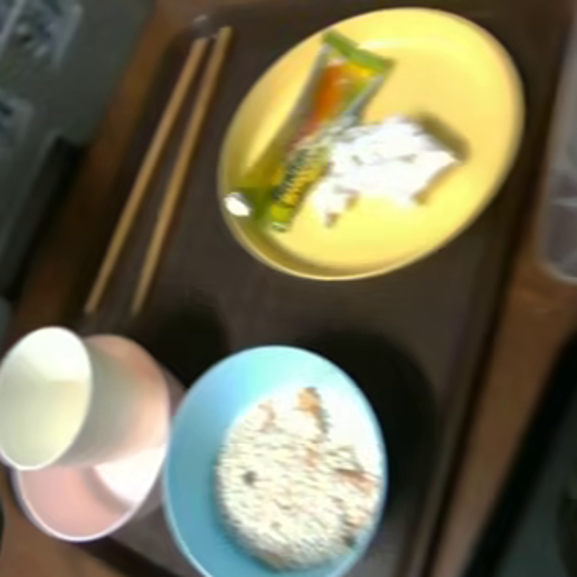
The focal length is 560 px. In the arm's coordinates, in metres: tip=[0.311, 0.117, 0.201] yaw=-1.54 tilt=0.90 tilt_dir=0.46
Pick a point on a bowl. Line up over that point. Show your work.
Bowl: at (269, 371)
Where the gripper would land: (470, 523)
Gap right in the image ≈ -0.092 m
Gap up in the image ≈ 0.076 m
Image right, in the arm's axes = (cos(yaw), sin(yaw)) = (cos(-1.54), sin(-1.54)) = (0.031, -1.000)
Image up, in the arm's axes = (-sin(yaw), cos(yaw)) = (1.000, 0.031)
Move = gap right × image right + gap up × image up = -0.092 × (0.031, -1.000) + 0.076 × (1.000, 0.031) = (0.073, 0.094) m
Target = tip + move = (0.311, 0.117) + (0.073, 0.094) = (0.384, 0.211) m
Distance to move = √(0.073² + 0.094²) = 0.119 m
Lined up to begin with (within 0.02 m)? 0.119 ≥ 0.02, so no
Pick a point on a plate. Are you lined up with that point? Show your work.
Plate: at (451, 85)
Where the gripper would land: (470, 523)
Gap right in the image ≈ 0.019 m (as if seen from straight overhead; perspective puts the point's pixel left of the landing spot)
Gap up in the image ≈ 0.241 m
Image right, in the arm's axes = (cos(yaw), sin(yaw)) = (cos(-1.54), sin(-1.54)) = (0.031, -1.000)
Image up, in the arm's axes = (-sin(yaw), cos(yaw)) = (1.000, 0.031)
Move = gap right × image right + gap up × image up = 0.019 × (0.031, -1.000) + 0.241 × (1.000, 0.031) = (0.242, -0.012) m
Target = tip + move = (0.311, 0.117) + (0.242, -0.012) = (0.553, 0.105) m
Distance to move = √(0.242² + (-0.012)²) = 0.242 m
Lined up (within 0.02 m)? 0.242 ≥ 0.02, so no
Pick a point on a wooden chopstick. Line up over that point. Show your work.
Wooden chopstick: at (208, 84)
Where the gripper would land: (470, 523)
Gap right in the image ≈ -0.154 m
Gap up in the image ≈ 0.314 m
Image right, in the arm's axes = (cos(yaw), sin(yaw)) = (cos(-1.54), sin(-1.54)) = (0.031, -1.000)
Image up, in the arm's axes = (-sin(yaw), cos(yaw)) = (1.000, 0.031)
Move = gap right × image right + gap up × image up = -0.154 × (0.031, -1.000) + 0.314 × (1.000, 0.031) = (0.309, 0.164) m
Target = tip + move = (0.311, 0.117) + (0.309, 0.164) = (0.620, 0.281) m
Distance to move = √(0.309² + 0.164²) = 0.350 m
Lined up to begin with (within 0.02 m)? 0.350 ≥ 0.02, so no
